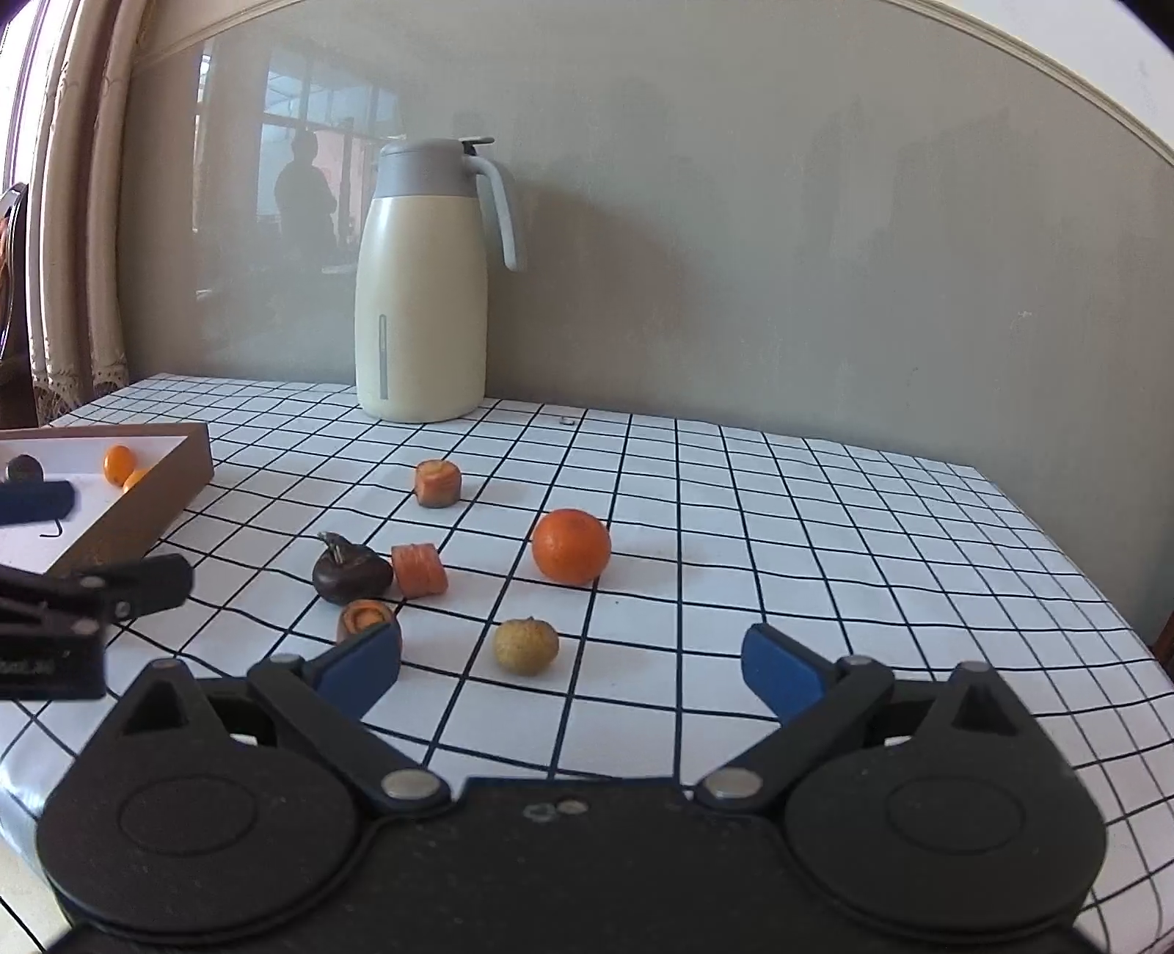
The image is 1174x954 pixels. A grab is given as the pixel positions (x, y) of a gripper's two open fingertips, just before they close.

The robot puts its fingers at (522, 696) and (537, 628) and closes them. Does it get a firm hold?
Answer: Yes

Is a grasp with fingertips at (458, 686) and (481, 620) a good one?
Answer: No

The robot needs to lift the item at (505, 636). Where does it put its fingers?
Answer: [[464, 685], [583, 634]]

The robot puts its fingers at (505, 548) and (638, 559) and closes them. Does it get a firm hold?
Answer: Yes

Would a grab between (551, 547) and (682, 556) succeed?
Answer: No

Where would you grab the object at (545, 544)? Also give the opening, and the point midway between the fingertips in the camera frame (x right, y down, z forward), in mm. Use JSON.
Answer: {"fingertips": [[498, 557], [641, 564]], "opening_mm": 81, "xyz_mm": [-4, 34, 306]}

